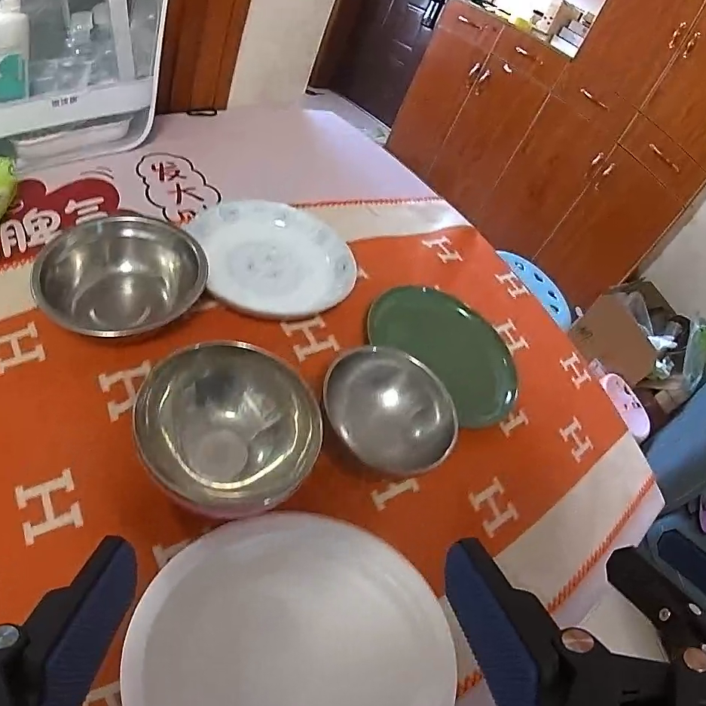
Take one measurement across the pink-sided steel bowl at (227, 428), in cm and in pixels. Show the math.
Physical size ≈ 12.3 cm
Edges: (158, 364), (295, 491)
Size in the image = √((295 - 158)² + (491 - 364)²) = 187 px
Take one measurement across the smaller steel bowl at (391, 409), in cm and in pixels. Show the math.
Physical size ≈ 11.0 cm
Edges: (337, 359), (440, 462)
Size in the image = √((440 - 337)² + (462 - 359)²) = 146 px
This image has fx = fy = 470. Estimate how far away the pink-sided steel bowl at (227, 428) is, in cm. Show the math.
Distance from the camera = focal length × physical size / size in the image = 470 × 12.3 / 187 = 30.9 cm
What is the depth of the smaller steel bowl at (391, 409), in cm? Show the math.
Distance from the camera = focal length × physical size / size in the image = 470 × 11.0 / 146 = 35.4 cm
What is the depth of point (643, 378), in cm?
128.5
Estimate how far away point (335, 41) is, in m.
2.449
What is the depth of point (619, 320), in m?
1.297
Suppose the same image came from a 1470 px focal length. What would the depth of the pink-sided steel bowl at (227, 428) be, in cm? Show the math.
Distance from the camera = focal length × physical size / size in the image = 1470 × 12.3 / 187 = 96.7 cm
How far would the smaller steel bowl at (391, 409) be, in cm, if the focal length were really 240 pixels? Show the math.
Distance from the camera = focal length × physical size / size in the image = 240 × 11.0 / 146 = 18.1 cm
